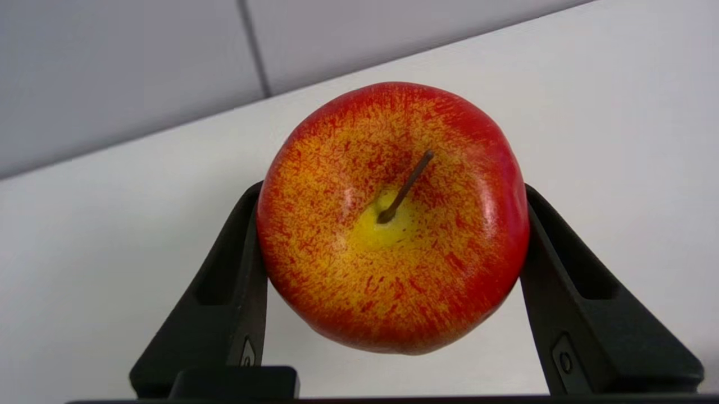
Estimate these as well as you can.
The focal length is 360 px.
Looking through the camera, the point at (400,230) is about 9 centimeters away.
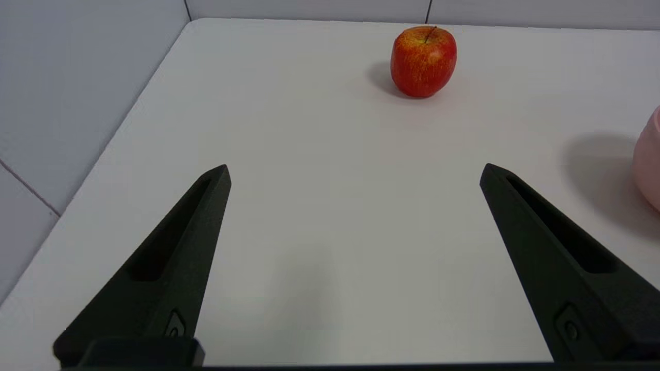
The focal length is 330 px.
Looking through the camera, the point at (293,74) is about 46 centimeters away.
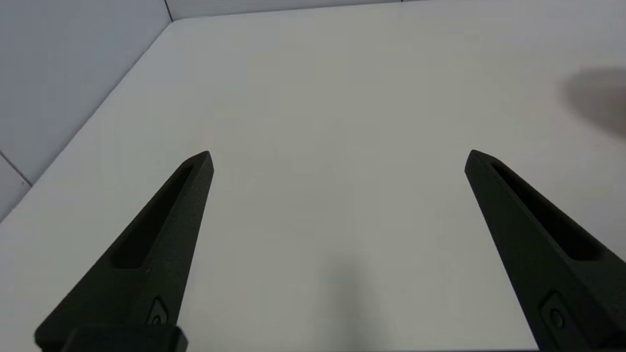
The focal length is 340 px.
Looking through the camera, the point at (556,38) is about 42 centimeters away.
